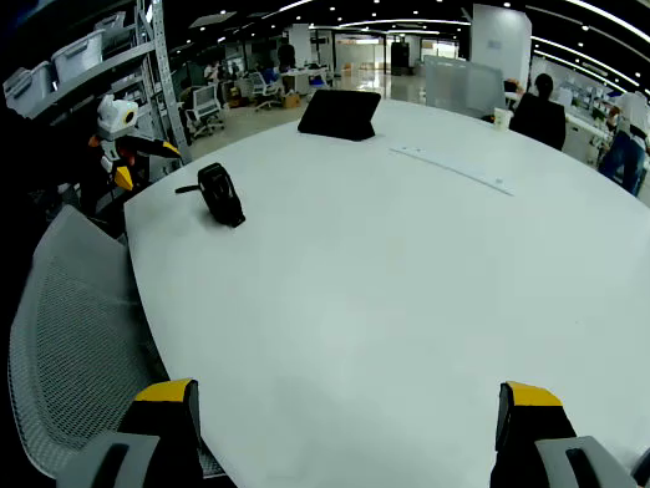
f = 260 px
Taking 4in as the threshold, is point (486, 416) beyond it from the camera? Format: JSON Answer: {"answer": true}
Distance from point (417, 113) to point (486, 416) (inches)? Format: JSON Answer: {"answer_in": 34.5}
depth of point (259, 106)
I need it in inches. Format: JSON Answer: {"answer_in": 167.0}
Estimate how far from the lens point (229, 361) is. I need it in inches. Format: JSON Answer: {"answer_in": 9.0}
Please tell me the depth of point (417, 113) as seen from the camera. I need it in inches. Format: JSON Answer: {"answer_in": 30.7}
